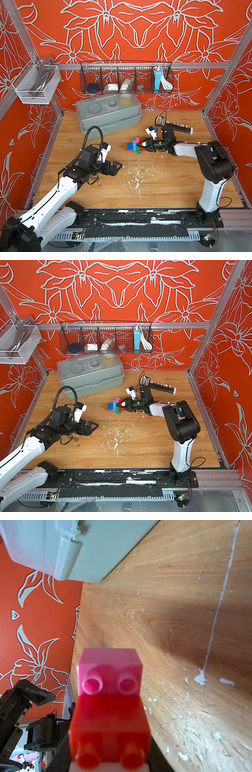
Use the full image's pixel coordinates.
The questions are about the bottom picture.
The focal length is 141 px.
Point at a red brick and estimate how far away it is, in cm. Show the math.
Pixel: (109, 726)
Edges: (70, 727), (149, 729)
Size in the image = √((149 - 70)² + (729 - 727)²) = 79 px
Actual size ≈ 3.4 cm
Distance from the camera = focal length × actual size / size in the image = 141 × 3.4 / 79 = 6.1 cm
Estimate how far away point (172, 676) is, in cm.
16.0
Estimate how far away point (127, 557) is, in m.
0.276
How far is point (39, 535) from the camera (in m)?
0.245
